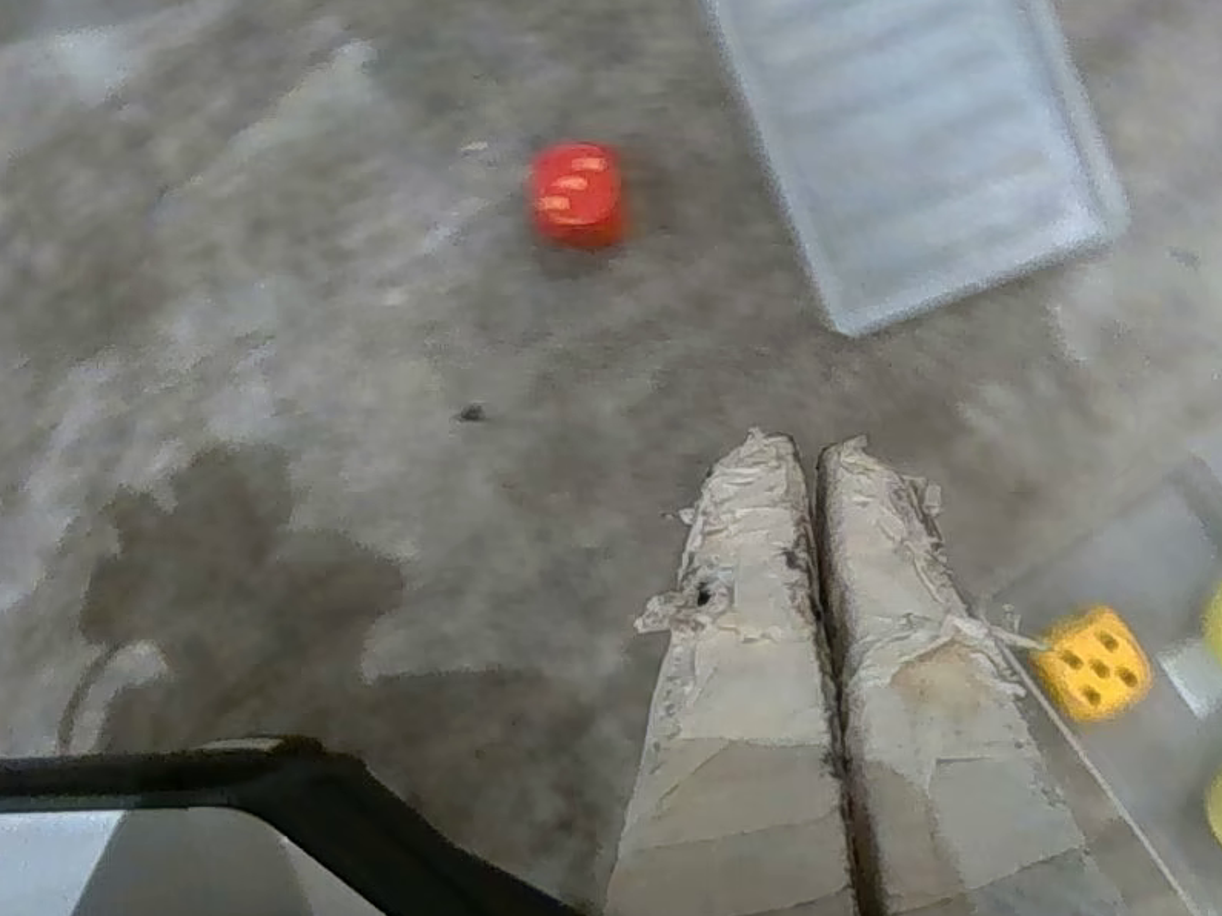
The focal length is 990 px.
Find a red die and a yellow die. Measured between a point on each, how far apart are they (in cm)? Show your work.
Red die: at (575, 194), depth ≈ 55.5 cm
Yellow die: at (1090, 664), depth ≈ 53.8 cm
Offset in the image plane ≈ 38.7 cm
Depth offset = 55.5 − 53.8 = 1.7 cm
Distance = √(offset in the image plane² + depth offset²) = √(38.7² + 1.7²) = 38.7 cm
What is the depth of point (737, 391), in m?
0.603
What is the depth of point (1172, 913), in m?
0.589
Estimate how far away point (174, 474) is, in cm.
63.3
